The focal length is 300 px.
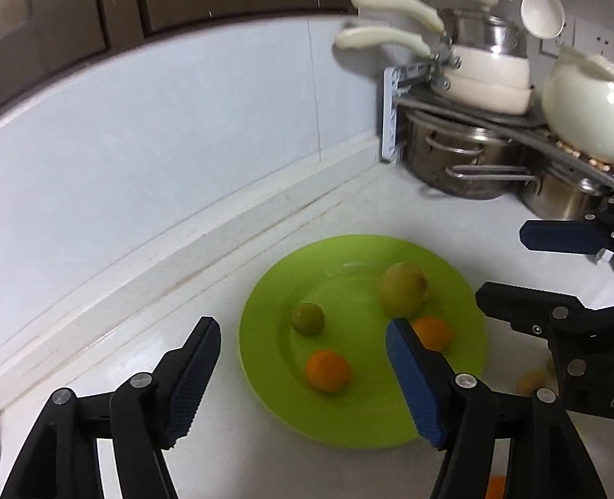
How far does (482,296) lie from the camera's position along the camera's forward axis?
0.122m

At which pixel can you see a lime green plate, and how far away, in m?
[267,352], 0.236 m

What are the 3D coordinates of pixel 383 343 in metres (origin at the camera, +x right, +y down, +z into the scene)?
(0.066, 0.081, 0.244)

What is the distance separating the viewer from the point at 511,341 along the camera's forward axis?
0.226m

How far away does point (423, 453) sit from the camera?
0.563ft

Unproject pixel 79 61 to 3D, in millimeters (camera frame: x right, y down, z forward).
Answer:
(-228, -188, 188)

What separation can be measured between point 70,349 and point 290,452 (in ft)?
0.842

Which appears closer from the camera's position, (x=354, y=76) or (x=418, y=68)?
(x=354, y=76)

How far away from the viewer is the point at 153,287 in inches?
11.65

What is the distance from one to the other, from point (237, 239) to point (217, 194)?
0.061 m

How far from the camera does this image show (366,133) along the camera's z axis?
45.1 cm

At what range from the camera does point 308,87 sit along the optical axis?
33.2cm

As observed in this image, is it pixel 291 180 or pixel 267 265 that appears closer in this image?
pixel 267 265

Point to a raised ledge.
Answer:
[161, 265]

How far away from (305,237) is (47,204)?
11.35 inches

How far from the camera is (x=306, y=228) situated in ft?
1.227

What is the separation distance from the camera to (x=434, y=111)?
0.350 meters

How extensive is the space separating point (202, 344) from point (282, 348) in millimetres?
158

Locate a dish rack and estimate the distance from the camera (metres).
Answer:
(501,127), 0.296 metres

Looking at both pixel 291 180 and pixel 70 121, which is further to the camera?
pixel 291 180

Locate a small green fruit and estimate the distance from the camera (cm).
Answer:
(307, 318), 24.6 cm

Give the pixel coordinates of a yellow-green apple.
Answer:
(403, 289)
